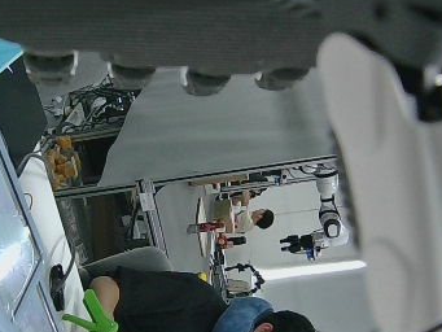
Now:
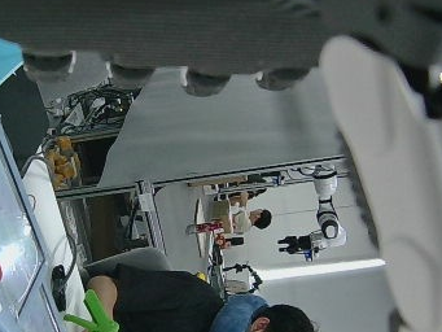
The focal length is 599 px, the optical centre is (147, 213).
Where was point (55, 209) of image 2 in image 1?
[53, 208]
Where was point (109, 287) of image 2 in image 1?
[111, 288]
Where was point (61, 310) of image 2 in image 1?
[59, 310]
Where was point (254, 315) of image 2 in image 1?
[257, 321]
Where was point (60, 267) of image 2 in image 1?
[58, 267]
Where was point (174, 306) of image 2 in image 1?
[174, 306]
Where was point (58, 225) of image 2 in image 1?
[57, 224]
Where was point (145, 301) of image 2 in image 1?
[145, 301]
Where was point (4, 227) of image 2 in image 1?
out of view
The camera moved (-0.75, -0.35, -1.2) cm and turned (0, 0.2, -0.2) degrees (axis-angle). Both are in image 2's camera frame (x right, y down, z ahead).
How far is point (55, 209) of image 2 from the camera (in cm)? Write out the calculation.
In image 1: (53, 208)
Lens distortion: small
Without the rotation = (53, 208) rotated by (0, -0.2, 0.2) degrees = (51, 208)
Disparity in x = 51 - 55 = -4 px, too small to triangulate
Depth by eye ≈ 129.8 cm
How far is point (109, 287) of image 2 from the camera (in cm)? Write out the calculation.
In image 1: (111, 288)
Lens distortion: small
Without the rotation = (111, 288) rotated by (0, -0.2, 0.2) degrees = (109, 288)
Disparity in y = 288 - 287 = 1 px, too small to triangulate
Depth by eye ≈ 169.8 cm
